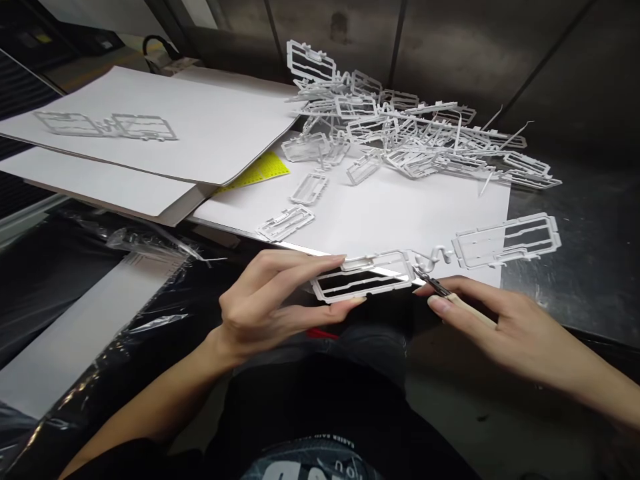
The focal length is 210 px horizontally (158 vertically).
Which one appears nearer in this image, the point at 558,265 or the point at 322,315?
the point at 322,315

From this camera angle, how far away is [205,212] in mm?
382

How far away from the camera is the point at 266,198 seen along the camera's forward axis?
1.261 feet

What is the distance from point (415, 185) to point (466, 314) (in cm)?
30.7

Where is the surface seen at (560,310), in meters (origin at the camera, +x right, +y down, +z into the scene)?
(0.329, 0.129, 0.244)

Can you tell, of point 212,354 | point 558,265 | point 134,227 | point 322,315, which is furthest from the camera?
point 134,227

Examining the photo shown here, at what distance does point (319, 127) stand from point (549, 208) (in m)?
0.503

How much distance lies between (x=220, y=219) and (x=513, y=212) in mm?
497

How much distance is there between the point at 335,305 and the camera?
7.13 inches

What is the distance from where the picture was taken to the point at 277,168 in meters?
0.418

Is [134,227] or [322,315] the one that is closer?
[322,315]

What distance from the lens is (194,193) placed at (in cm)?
37.6

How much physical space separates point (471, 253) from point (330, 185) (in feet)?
0.923

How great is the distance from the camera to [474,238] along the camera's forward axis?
0.526 feet

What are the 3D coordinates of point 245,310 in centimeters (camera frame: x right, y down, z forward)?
(-4.9, 6.3, 15.3)

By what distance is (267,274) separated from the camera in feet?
0.536

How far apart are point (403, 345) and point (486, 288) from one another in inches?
15.61

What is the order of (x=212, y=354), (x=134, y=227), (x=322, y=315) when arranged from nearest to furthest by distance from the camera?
(x=322, y=315)
(x=212, y=354)
(x=134, y=227)

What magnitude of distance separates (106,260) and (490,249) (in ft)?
3.106

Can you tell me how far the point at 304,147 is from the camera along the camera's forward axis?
41.6cm

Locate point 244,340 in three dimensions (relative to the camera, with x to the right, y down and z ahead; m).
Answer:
(-0.059, 0.106, 0.180)

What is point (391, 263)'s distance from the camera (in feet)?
0.567
